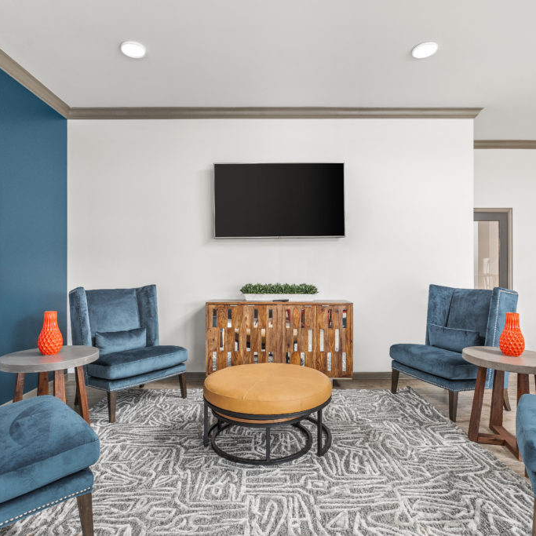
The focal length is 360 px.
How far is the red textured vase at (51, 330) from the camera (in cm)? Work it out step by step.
Endpoints: (50, 310), (50, 355)
Actual size ≈ 28.7 cm
Apparent size = 355 − 310 = 45 px
Distance from the camera = focal length × actual size ÷ apparent size = 360 × 28.7 ÷ 45 = 229.6 cm
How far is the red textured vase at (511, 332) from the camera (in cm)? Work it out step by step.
Endpoints: (511, 312), (511, 356)
Actual size ≈ 27.3 cm
Apparent size = 356 − 312 = 44 px
Distance from the camera = focal length × actual size ÷ apparent size = 360 × 27.3 ÷ 44 = 223.4 cm
